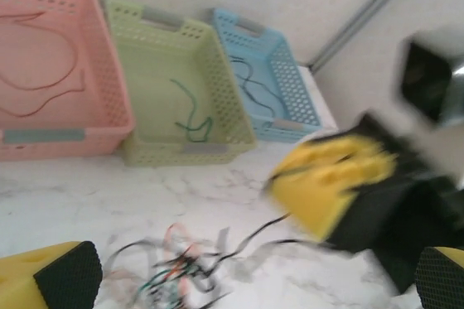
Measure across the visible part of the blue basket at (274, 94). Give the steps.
Actual size: about 31.2 cm
Edge pixels: (243, 18), (293, 141)
Apparent size = sqrt((293 - 243)^2 + (141 - 18)^2) = 133 px
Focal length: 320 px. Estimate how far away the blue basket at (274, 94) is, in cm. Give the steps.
Depth = focal length * actual size / apparent size = 320 * 31.2 / 133 = 75.1 cm
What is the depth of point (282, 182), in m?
0.164
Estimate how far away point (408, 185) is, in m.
0.161
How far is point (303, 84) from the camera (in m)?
0.751
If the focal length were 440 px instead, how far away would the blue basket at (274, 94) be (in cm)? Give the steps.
Depth = focal length * actual size / apparent size = 440 * 31.2 / 133 = 103.2 cm
